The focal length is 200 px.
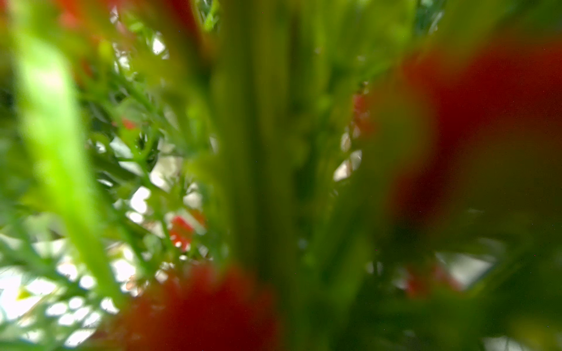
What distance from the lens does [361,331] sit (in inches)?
2.87

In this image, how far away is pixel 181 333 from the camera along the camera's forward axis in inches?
2.56

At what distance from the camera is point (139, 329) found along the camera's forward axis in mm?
68

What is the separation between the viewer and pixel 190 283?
0.257ft

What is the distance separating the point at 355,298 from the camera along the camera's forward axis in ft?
0.255

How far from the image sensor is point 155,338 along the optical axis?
0.199 ft

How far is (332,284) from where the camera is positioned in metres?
0.077

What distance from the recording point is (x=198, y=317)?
2.74 inches

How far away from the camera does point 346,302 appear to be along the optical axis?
76 millimetres
